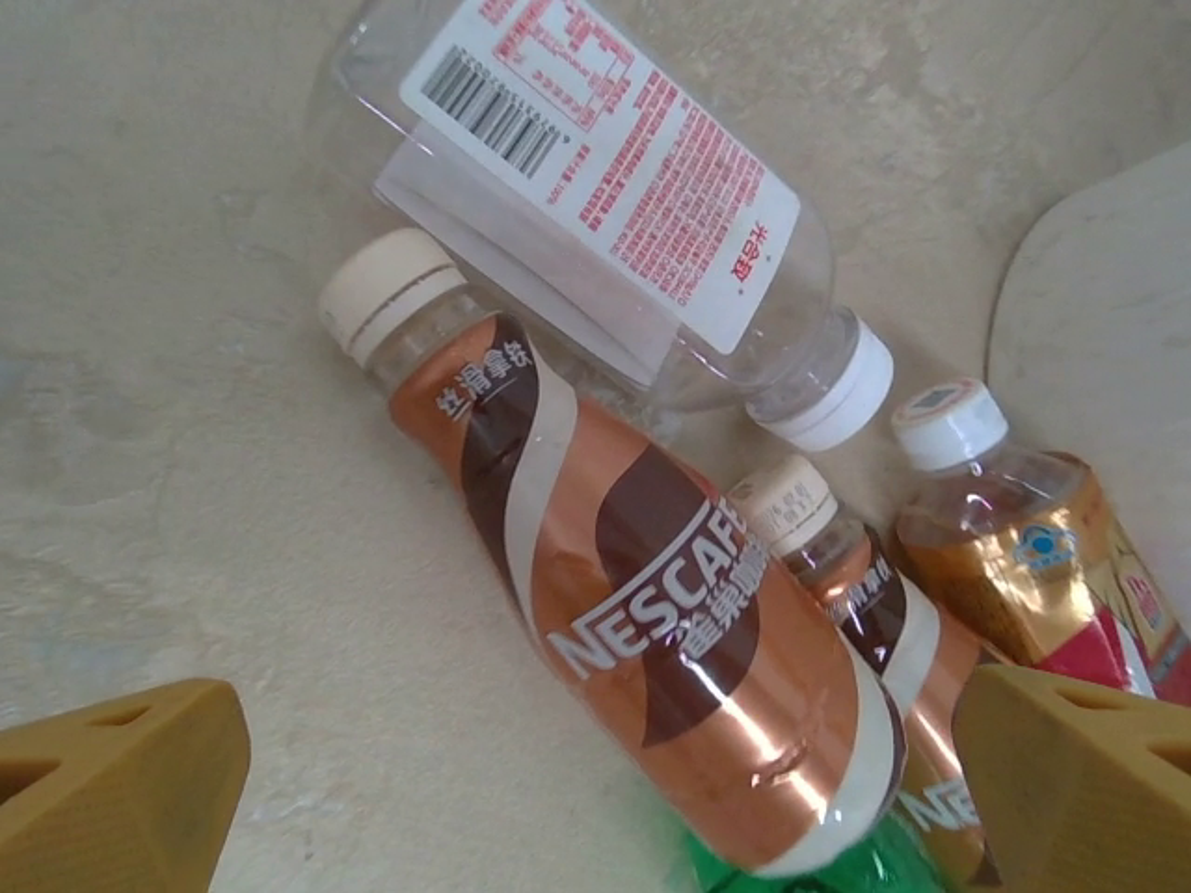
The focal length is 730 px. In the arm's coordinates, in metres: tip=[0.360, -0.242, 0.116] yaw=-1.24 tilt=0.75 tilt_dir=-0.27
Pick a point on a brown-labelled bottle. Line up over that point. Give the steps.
Brown-labelled bottle: pixel (646, 594)
Going straight down, the gripper lands at: (409, 628)
Offset right in the image: about 0.032 m
Offset up in the image: about 0.011 m
Image right, in the arm's axes = (cos(yaw), sin(yaw)) = (cos(-1.24), sin(-1.24)) = (0.325, -0.946)
Image up, in the arm's axes = (-sin(yaw), cos(yaw)) = (0.946, 0.325)
Move = offset right * image right + offset up * image up = 0.032 * (0.325, -0.946) + 0.011 * (0.946, 0.325) = (0.021, -0.027) m
Goal = tip + move = (0.360, -0.242) + (0.021, -0.027) = (0.381, -0.269) m
Length of the move = sqrt(0.021^2 + (-0.027)^2) = 0.034 m
Lined up to begin with (within 0.02 m)? 0.034 >= 0.02, so no
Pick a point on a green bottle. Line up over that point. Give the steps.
Green bottle: pixel (886, 864)
Going straight down, the gripper lands at: (409, 628)
Offset right in the image: about 0.104 m
Offset up in the image: about -0.056 m
Image right, in the arm's axes = (cos(yaw), sin(yaw)) = (cos(-1.24), sin(-1.24)) = (0.325, -0.946)
Image up, in the arm's axes = (-sin(yaw), cos(yaw)) = (0.946, 0.325)
Move = offset right * image right + offset up * image up = 0.104 * (0.325, -0.946) + (-0.056) * (0.946, 0.325) = (-0.019, -0.117) m
Goal = tip + move = (0.360, -0.242) + (-0.019, -0.117) = (0.341, -0.359) m
Length of the move = sqrt((-0.019)^2 + (-0.117)^2) = 0.119 m
Lined up to begin with (within 0.02 m)? 0.119 >= 0.02, so no
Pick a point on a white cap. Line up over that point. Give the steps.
White cap: pixel (402, 270)
Going straight down, the gripper lands at: (409, 628)
Offset right in the image: about -0.013 m
Offset up in the image: about 0.077 m
Image right, in the arm's axes = (cos(yaw), sin(yaw)) = (cos(-1.24), sin(-1.24)) = (0.325, -0.946)
Image up, in the arm's axes = (-sin(yaw), cos(yaw)) = (0.946, 0.325)
Move = offset right * image right + offset up * image up = -0.013 * (0.325, -0.946) + 0.077 * (0.946, 0.325) = (0.069, 0.037) m
Goal = tip + move = (0.360, -0.242) + (0.069, 0.037) = (0.429, -0.205) m
Length of the move = sqrt(0.069^2 + 0.037^2) = 0.078 m
Lined up to begin with (within 0.02 m)? 0.078 >= 0.02, so no
